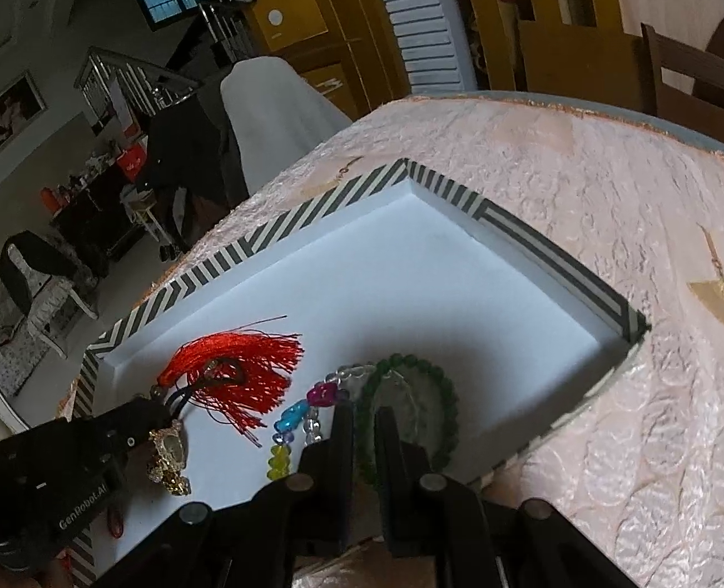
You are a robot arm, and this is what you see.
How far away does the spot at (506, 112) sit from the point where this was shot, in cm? Approximately 40.1 centimetres.
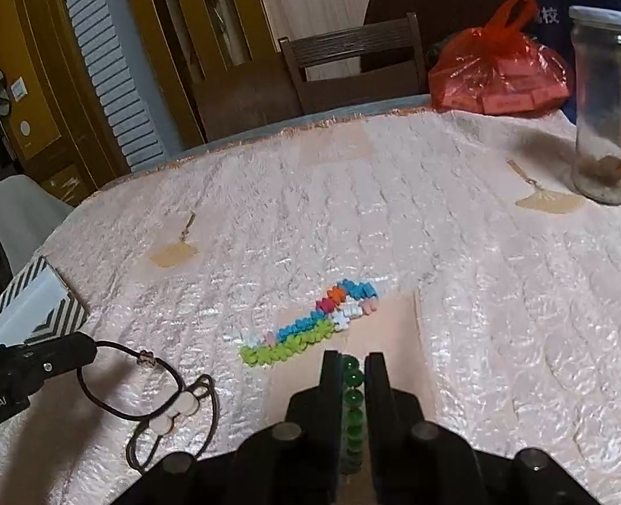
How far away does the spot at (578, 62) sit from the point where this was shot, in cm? Approximately 20.5 centimetres.
